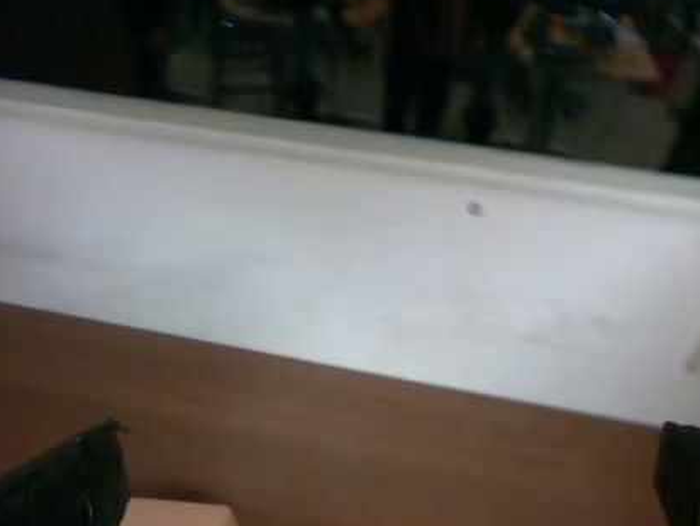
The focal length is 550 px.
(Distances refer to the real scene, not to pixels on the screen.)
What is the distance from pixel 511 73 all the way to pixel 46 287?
818 millimetres

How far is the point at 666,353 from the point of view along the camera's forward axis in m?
0.744

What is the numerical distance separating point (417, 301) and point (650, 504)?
42.4 cm

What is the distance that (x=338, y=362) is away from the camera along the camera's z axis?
90.8cm

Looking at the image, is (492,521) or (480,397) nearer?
(492,521)

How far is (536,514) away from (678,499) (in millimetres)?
722

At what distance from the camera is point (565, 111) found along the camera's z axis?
59.6cm

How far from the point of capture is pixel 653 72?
54.6 centimetres

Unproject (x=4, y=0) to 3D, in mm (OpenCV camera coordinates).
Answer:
(-410, -313, 679)

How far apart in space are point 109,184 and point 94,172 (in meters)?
0.025

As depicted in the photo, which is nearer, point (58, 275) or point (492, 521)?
point (492, 521)

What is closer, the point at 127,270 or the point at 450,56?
the point at 450,56

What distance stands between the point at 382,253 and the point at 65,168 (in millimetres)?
464

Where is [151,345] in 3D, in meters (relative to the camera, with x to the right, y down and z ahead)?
(-0.323, 0.135, 0.936)

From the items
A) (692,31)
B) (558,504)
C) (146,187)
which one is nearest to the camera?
(692,31)

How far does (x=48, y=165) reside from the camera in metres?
0.811

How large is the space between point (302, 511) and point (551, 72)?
610 mm

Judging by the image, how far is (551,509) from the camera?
71.9 cm

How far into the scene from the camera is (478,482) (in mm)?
749

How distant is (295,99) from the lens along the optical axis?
26.34 inches

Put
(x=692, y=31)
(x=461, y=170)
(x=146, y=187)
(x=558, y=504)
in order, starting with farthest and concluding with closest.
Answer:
(x=146, y=187) > (x=558, y=504) > (x=461, y=170) > (x=692, y=31)

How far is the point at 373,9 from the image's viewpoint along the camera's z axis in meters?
0.584

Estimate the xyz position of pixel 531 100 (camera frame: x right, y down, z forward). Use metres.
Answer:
(0.205, -0.182, 0.599)
